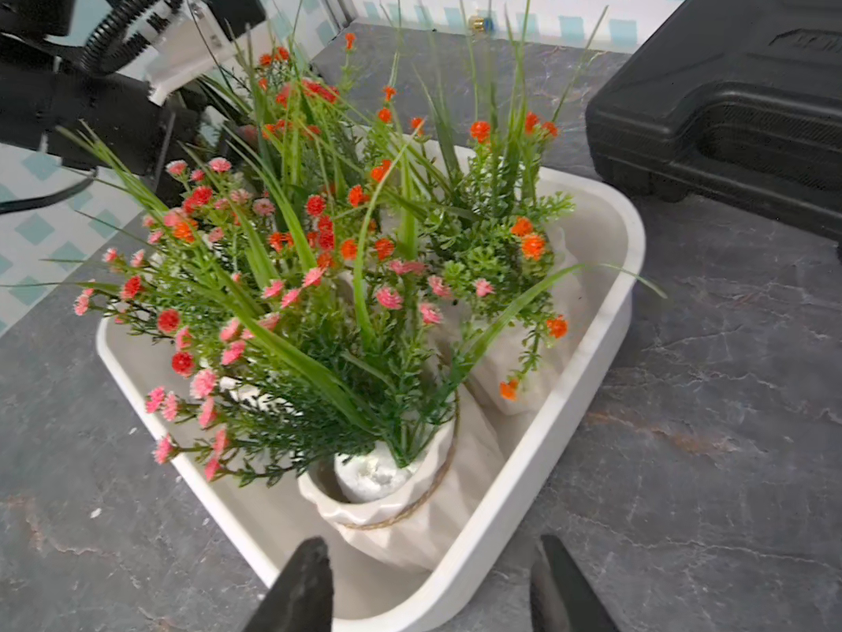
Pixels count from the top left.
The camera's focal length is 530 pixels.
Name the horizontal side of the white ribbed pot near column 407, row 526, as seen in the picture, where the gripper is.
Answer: right
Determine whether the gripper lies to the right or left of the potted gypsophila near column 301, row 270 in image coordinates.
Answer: right
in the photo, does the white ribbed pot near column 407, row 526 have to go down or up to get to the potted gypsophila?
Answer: up
